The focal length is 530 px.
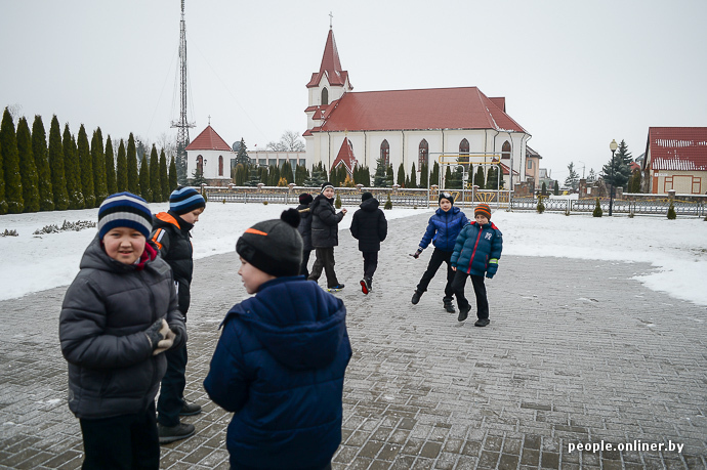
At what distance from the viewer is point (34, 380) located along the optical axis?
493 cm

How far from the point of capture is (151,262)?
8.91ft

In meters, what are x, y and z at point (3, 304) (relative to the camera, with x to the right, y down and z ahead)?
(-5.28, 1.05, 7.96)

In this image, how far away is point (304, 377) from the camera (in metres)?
2.02

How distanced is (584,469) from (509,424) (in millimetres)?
737

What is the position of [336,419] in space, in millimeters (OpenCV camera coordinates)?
(-69, 755, 2162)

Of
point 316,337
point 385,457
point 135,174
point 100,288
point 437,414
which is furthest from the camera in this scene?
point 135,174

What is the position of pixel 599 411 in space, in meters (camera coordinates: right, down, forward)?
(2.05, 1.47, 4.39)

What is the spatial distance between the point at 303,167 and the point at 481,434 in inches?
2033

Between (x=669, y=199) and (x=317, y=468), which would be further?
(x=669, y=199)

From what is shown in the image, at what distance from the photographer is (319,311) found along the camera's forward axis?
2.05 meters

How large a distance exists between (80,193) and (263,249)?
27323mm

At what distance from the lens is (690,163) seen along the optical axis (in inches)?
1909

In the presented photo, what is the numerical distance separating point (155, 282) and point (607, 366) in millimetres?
4760

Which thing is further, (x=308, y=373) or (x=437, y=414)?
(x=437, y=414)

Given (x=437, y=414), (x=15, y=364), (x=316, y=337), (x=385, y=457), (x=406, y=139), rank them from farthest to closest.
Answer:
1. (x=406, y=139)
2. (x=15, y=364)
3. (x=437, y=414)
4. (x=385, y=457)
5. (x=316, y=337)

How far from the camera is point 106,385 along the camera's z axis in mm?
2424

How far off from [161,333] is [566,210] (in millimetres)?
29532

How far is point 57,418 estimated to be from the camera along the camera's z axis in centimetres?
414

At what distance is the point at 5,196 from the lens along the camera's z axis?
22219mm

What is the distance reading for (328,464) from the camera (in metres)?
2.19

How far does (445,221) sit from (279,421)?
6237 millimetres

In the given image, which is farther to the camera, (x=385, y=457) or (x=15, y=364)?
(x=15, y=364)
